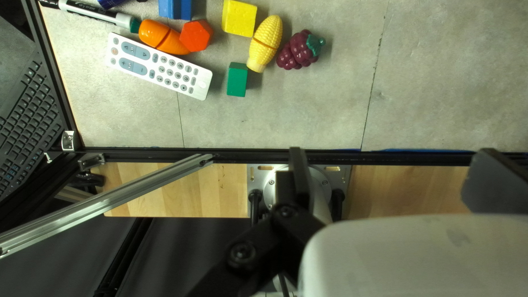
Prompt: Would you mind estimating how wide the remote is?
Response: Around 0.047 meters, I'd say.

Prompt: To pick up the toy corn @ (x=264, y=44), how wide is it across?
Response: Roughly 0.035 meters.

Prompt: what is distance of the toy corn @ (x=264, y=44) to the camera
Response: 0.392 meters.

